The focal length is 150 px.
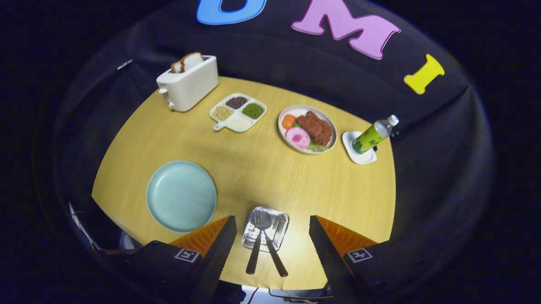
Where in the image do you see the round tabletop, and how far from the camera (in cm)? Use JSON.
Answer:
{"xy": [253, 174], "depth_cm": 37.7}

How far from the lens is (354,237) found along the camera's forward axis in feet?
0.27

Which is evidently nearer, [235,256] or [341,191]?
[235,256]

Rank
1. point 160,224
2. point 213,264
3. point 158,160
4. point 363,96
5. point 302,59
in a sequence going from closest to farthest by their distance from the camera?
point 213,264 < point 160,224 < point 158,160 < point 302,59 < point 363,96

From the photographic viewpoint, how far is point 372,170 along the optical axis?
42.2cm

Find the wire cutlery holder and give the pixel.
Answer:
(266, 228)

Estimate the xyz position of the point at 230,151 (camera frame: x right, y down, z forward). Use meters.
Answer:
(-0.110, -0.002, 0.406)

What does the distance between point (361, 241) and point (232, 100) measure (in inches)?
21.14

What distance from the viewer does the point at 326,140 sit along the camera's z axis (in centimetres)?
41.3

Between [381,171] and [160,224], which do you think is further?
[381,171]

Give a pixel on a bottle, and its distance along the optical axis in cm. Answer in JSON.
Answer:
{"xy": [373, 134], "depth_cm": 34.0}

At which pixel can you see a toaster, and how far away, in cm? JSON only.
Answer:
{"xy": [188, 83], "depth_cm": 37.0}

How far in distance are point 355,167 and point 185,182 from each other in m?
0.50

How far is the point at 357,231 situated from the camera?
12.33 inches

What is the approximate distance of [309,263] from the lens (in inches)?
10.30

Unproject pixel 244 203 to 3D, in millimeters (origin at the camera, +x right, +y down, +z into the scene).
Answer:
(-64, 141, 336)

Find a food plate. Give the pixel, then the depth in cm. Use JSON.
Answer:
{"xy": [307, 129], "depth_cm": 43.6}

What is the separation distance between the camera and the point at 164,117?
0.45 meters

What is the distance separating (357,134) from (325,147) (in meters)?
0.17

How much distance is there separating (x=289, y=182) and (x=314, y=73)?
1.470 ft

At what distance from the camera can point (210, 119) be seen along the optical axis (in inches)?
18.04

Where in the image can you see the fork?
(255, 243)

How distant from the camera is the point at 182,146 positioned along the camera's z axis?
39.9cm
